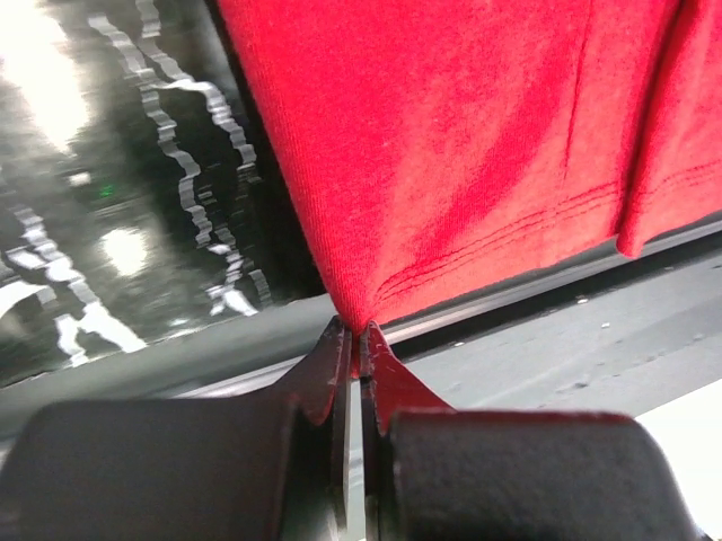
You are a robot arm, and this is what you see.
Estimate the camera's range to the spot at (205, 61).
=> ~9.7 cm
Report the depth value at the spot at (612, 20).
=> ~12.8 cm
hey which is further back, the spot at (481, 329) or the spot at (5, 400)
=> the spot at (481, 329)
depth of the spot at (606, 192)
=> ~16.1 cm
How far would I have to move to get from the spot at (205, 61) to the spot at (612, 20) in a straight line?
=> ~11.6 cm
